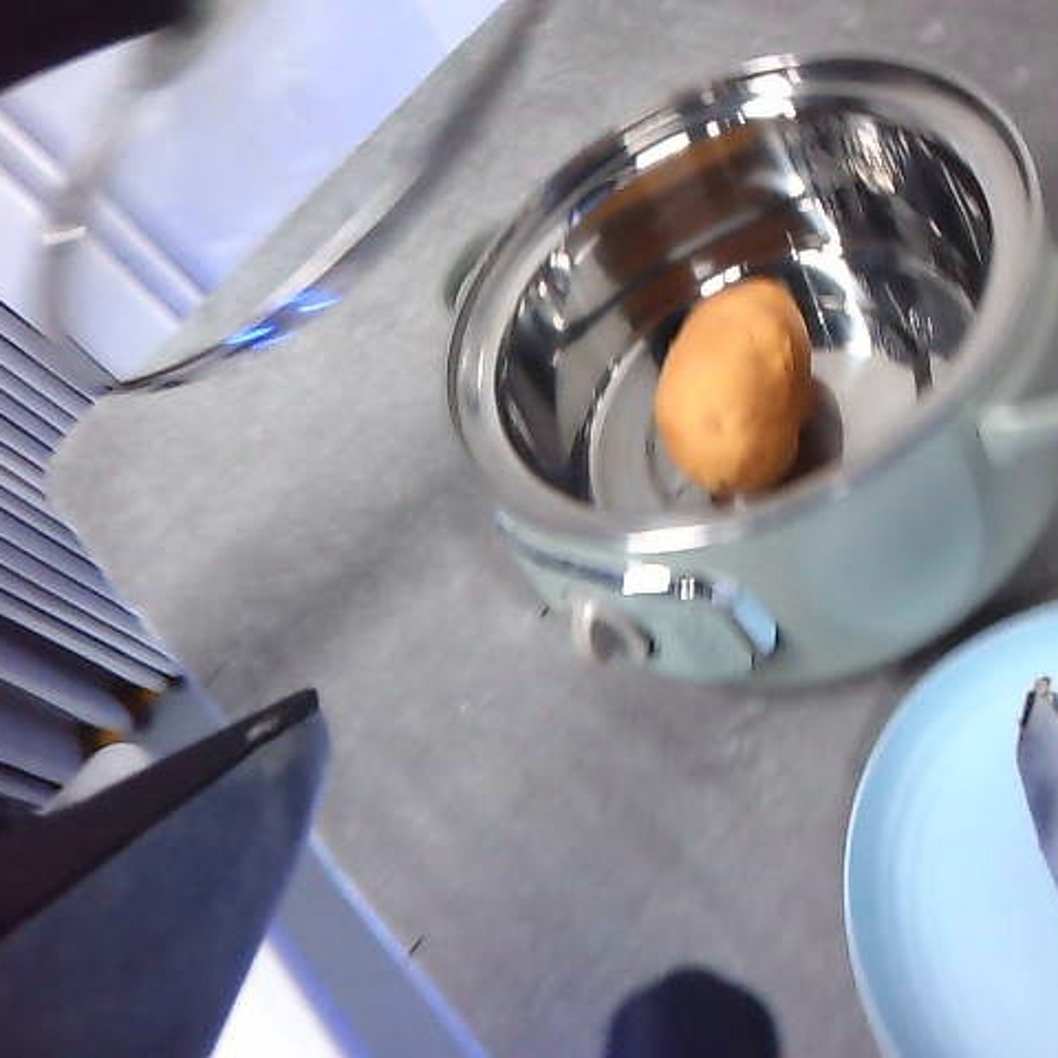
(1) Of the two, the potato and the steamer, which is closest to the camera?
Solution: the steamer
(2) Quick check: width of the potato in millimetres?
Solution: 67 mm
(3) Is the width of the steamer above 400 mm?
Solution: no
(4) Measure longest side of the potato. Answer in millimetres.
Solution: 94 mm
